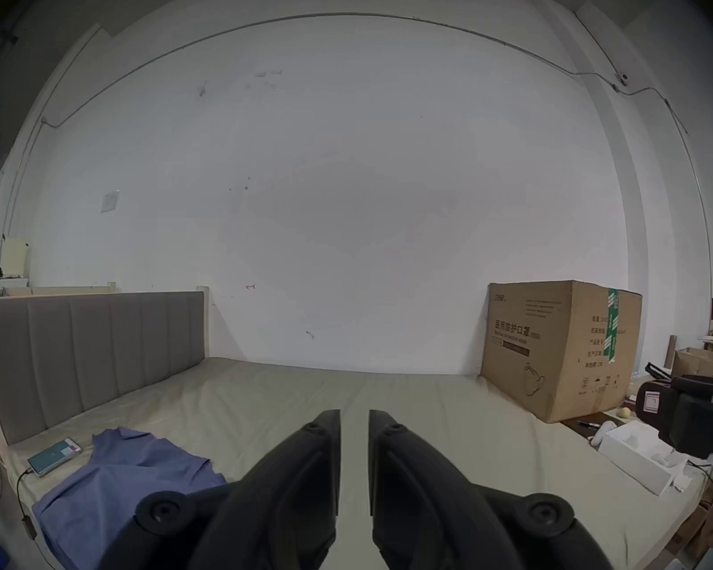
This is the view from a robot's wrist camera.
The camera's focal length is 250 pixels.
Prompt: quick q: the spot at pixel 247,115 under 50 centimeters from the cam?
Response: No

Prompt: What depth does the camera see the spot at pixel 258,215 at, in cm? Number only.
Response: 125.3

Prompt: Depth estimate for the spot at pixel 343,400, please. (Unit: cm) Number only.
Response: 84.3

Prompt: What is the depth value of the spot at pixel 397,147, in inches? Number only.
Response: 49.5

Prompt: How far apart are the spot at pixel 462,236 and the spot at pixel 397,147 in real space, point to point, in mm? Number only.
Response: 603

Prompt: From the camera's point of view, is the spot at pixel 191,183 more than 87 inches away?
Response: No

